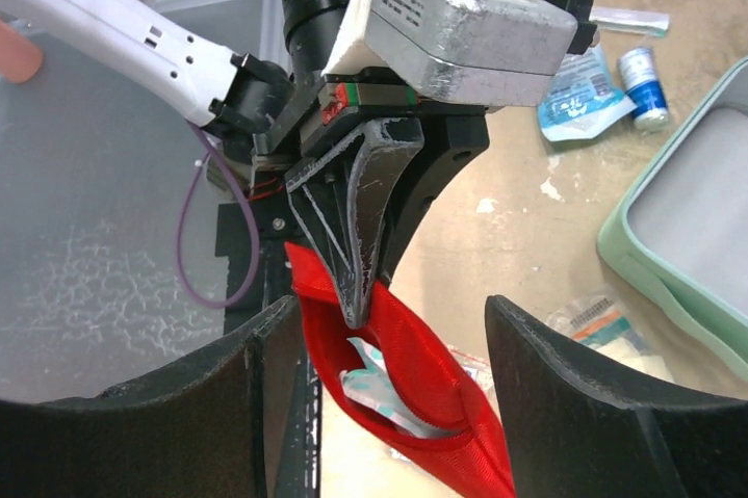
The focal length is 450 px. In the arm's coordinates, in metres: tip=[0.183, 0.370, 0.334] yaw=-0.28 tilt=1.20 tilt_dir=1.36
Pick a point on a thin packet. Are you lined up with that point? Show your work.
Thin packet: pixel (586, 103)
Spot straight below the gripper: (414, 323)
Offset right in the image ≈ 0.150 m
Offset up in the image ≈ 0.263 m
Image right, in the arm's axes = (cos(yaw), sin(yaw)) = (cos(-0.28), sin(-0.28)) = (0.961, -0.276)
Image up, in the arm's axes = (-sin(yaw), cos(yaw)) = (0.276, 0.961)
Move = offset right × image right + offset up × image up = 0.150 × (0.961, -0.276) + 0.263 × (0.276, 0.961) = (0.217, 0.211) m
New position = tip + move = (0.183, 0.370) + (0.217, 0.211) = (0.400, 0.581) m
Distance to move = √(0.217² + 0.211²) = 0.303 m
Lined up (within 0.02 m)? 0.303 ≥ 0.02, so no
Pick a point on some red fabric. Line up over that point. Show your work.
Red fabric: pixel (464, 459)
Spot straight below the gripper: (414, 323)
Offset right in the image ≈ 0.019 m
Offset up in the image ≈ -0.054 m
Image right, in the arm's axes = (cos(yaw), sin(yaw)) = (cos(-0.28), sin(-0.28)) = (0.961, -0.276)
Image up, in the arm's axes = (-sin(yaw), cos(yaw)) = (0.276, 0.961)
Move = offset right × image right + offset up × image up = 0.019 × (0.961, -0.276) + (-0.054) × (0.276, 0.961) = (0.003, -0.057) m
New position = tip + move = (0.183, 0.370) + (0.003, -0.057) = (0.186, 0.313) m
Distance to move = √(0.003² + (-0.057)²) = 0.057 m
Lined up to begin with (within 0.02 m)? 0.057 ≥ 0.02, so no
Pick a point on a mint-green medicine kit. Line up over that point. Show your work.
Mint-green medicine kit: pixel (715, 237)
Spot straight below the gripper: (414, 323)
Offset right in the image ≈ 0.254 m
Offset up in the image ≈ 0.113 m
Image right, in the arm's axes = (cos(yaw), sin(yaw)) = (cos(-0.28), sin(-0.28)) = (0.961, -0.276)
Image up, in the arm's axes = (-sin(yaw), cos(yaw)) = (0.276, 0.961)
Move = offset right × image right + offset up × image up = 0.254 × (0.961, -0.276) + 0.113 × (0.276, 0.961) = (0.275, 0.038) m
New position = tip + move = (0.183, 0.370) + (0.275, 0.038) = (0.458, 0.408) m
Distance to move = √(0.275² + 0.038²) = 0.278 m
Lined up to begin with (within 0.02 m)? 0.278 ≥ 0.02, so no
